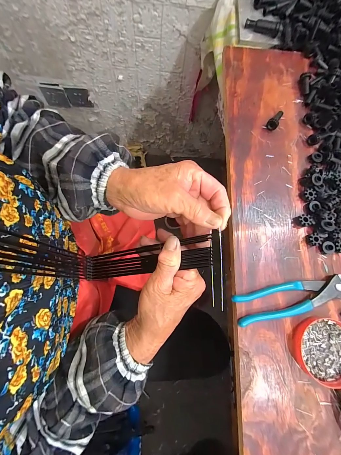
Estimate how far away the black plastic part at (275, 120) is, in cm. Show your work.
Edges: (280, 110), (269, 130)
Actual size ≈ 3.9 cm
Size in pixels = √((280 − 269)² + (130 − 110)²) = 23 px
Focal length ≈ 210 px
Depth = focal length × actual size / size in pixels = 210 × 3.9 / 23 = 35.6 cm
